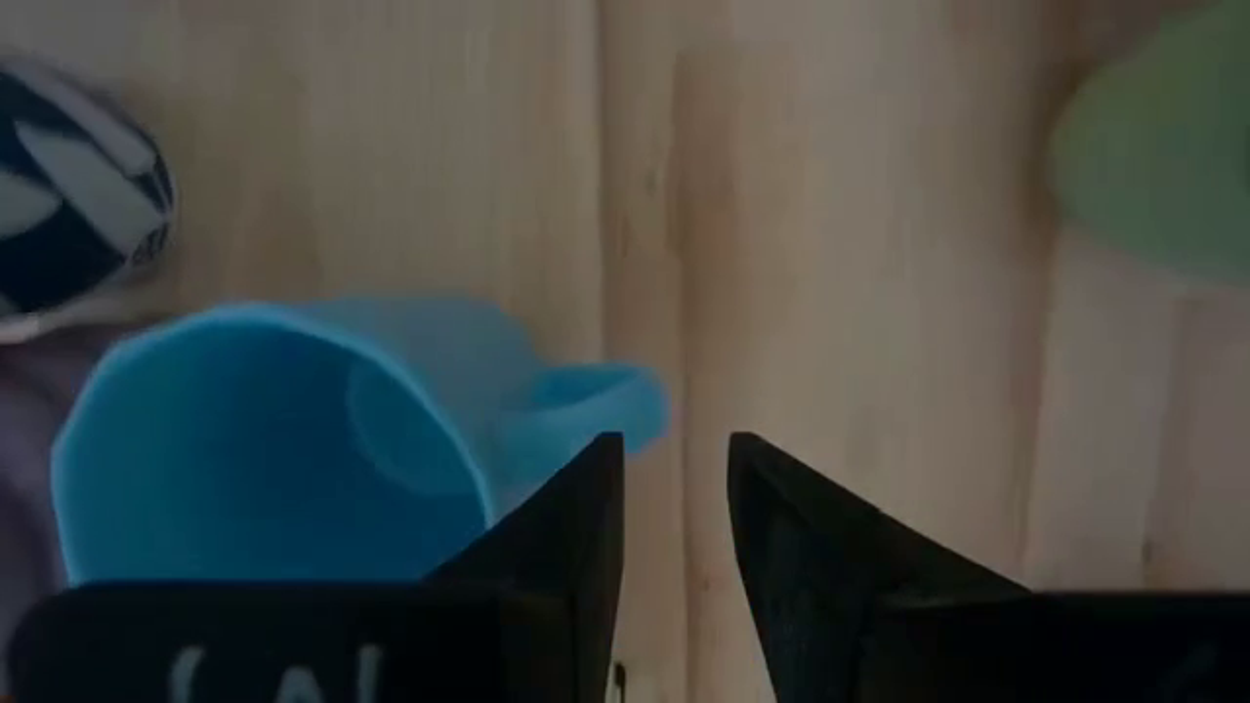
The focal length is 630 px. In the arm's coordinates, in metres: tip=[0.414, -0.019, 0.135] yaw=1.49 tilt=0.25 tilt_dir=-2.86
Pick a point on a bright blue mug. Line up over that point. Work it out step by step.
Bright blue mug: pixel (397, 442)
Where the gripper would land: (689, 365)
Gap right in the image: about -0.096 m
Gap up in the image: about -0.020 m
Image right, in the arm's axes = (cos(yaw), sin(yaw)) = (cos(1.49), sin(1.49)) = (0.081, 0.997)
Image up, in the arm's axes = (-sin(yaw), cos(yaw)) = (-0.997, 0.081)
Move = gap right * image right + gap up * image up = -0.096 * (0.081, 0.997) + (-0.020) * (-0.997, 0.081) = (0.012, -0.097) m
New position = tip + move = (0.414, -0.019) + (0.012, -0.097) = (0.426, -0.116) m
Distance to move = sqrt(0.012^2 + (-0.097)^2) = 0.098 m
Lined up already (within 0.02 m)? 0.098 >= 0.02, so no
